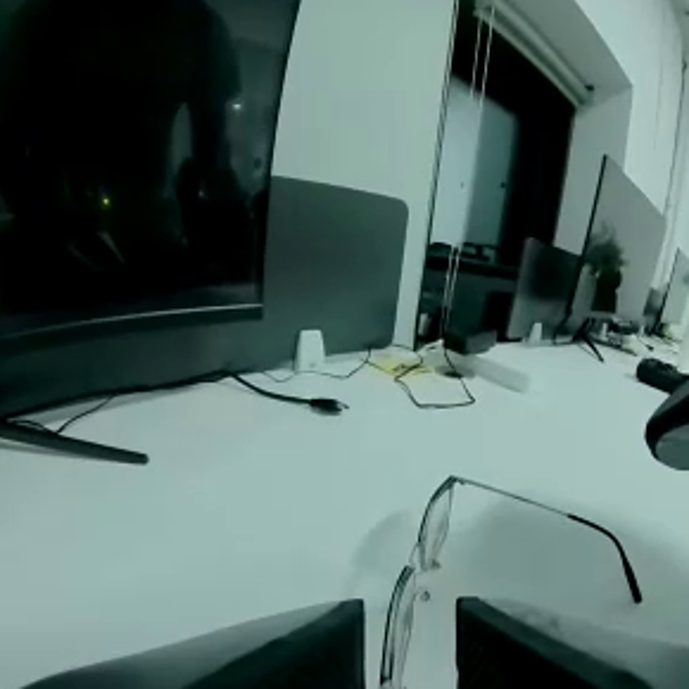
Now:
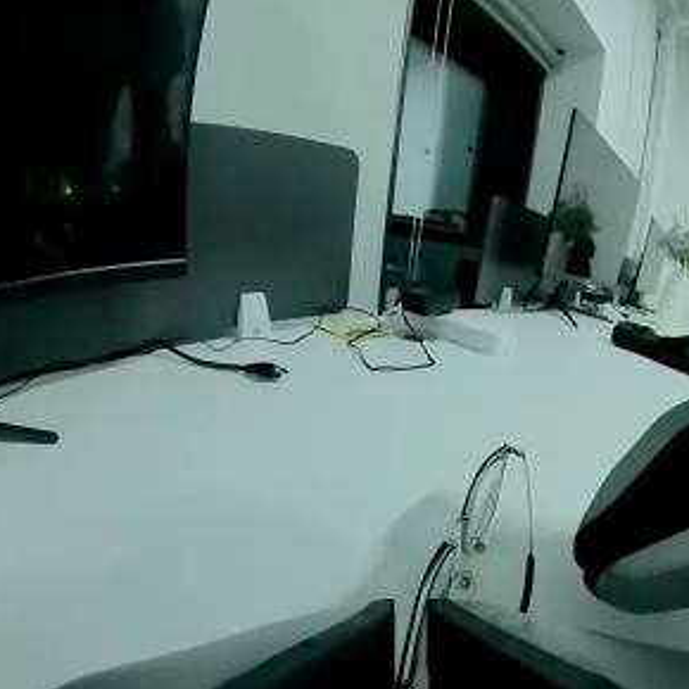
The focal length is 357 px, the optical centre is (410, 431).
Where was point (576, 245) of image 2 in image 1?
[603, 276]
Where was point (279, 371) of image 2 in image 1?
[340, 407]
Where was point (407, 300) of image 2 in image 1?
[448, 339]
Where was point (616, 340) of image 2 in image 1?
[640, 377]
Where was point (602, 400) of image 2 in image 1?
[624, 435]
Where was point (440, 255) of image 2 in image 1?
[472, 286]
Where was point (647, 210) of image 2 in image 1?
[673, 242]
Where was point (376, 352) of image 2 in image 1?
[422, 390]
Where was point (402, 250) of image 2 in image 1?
[438, 283]
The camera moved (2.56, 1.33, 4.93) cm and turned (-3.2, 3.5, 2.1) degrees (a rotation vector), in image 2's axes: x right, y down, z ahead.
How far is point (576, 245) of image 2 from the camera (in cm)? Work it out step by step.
In image 1: (603, 276)
Lens distortion: too large to triangulate
Depth by eye ≈ 81.4 cm
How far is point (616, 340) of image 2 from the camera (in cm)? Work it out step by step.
In image 1: (640, 377)
Lens distortion: too large to triangulate
Depth by eye ≈ 72.9 cm
